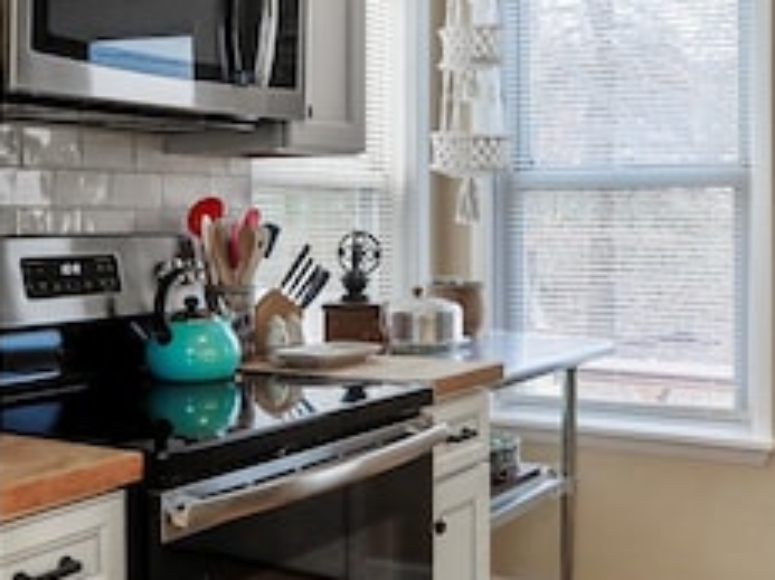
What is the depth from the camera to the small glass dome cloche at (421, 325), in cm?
308.6
